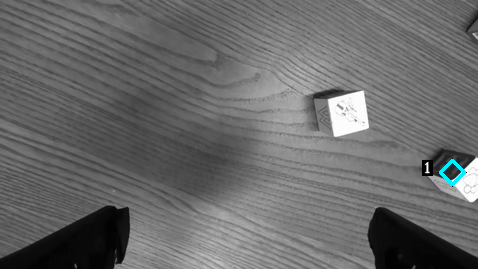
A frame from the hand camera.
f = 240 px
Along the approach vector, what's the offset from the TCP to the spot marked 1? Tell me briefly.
The spot marked 1: 0.107 metres.

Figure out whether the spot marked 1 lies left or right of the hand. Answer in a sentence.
Pretty sure it's right.

